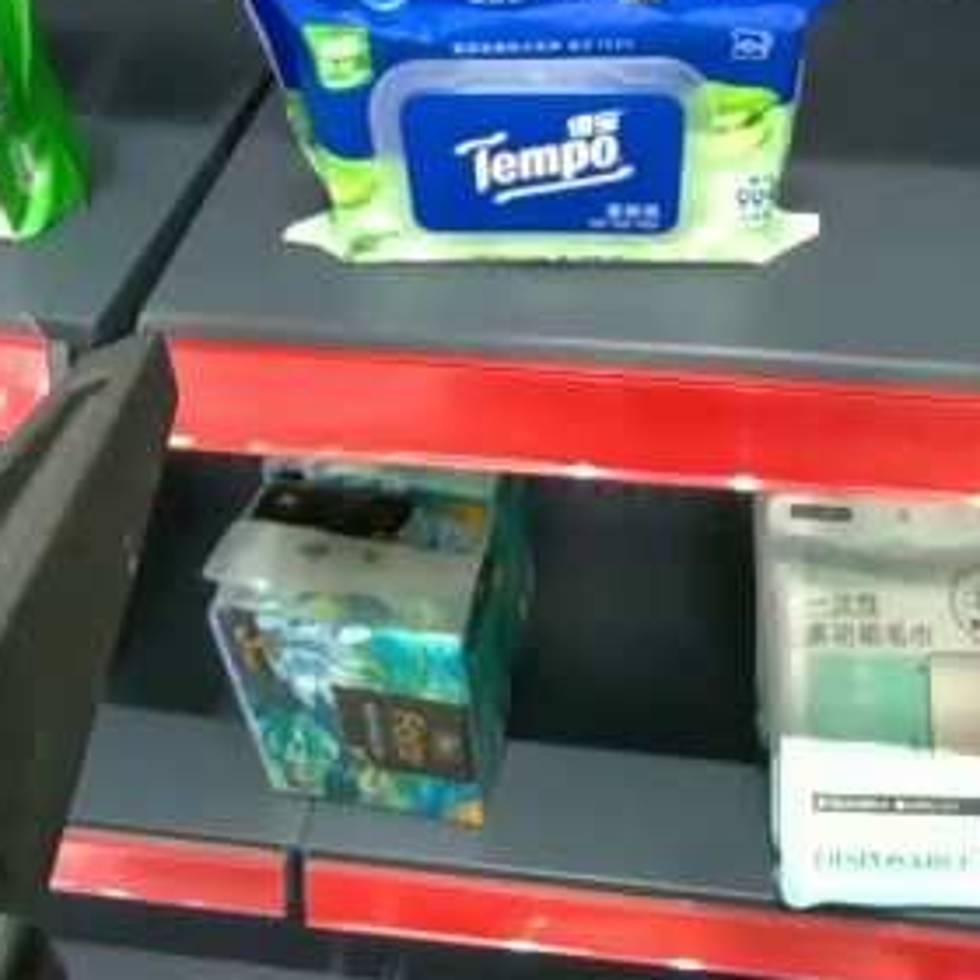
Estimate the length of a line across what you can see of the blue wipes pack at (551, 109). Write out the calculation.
Actual size ≈ 17.7 cm
Edge pixels: (289, 111), (793, 108)
Size in pixels = √((793 − 289)² + (111 − 108)²) = 504 px
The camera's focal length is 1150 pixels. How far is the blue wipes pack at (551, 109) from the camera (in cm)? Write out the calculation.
Depth = focal length × actual size ÷ size in pixels = 1150 × 17.7 ÷ 504 = 40.4 cm
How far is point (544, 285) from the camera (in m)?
0.43
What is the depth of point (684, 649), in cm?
80.5
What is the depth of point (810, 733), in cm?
66.7
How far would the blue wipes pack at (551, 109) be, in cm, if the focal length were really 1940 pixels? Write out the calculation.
Depth = focal length × actual size ÷ size in pixels = 1940 × 17.7 ÷ 504 = 68.1 cm
